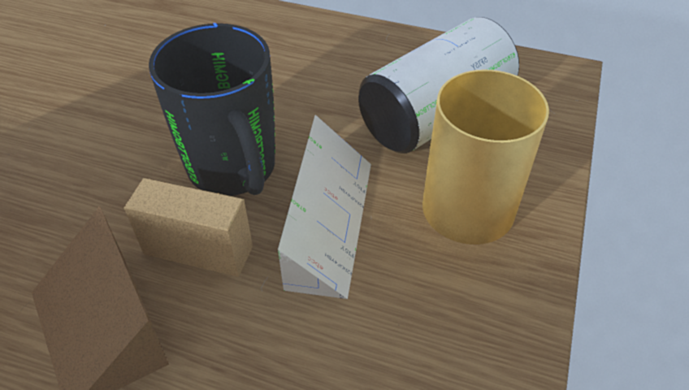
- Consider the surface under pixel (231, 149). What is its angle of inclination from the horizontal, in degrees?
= 87
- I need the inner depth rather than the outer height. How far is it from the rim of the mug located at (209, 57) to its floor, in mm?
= 98
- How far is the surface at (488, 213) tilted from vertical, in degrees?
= 0
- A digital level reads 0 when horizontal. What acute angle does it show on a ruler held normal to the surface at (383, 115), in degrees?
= 0
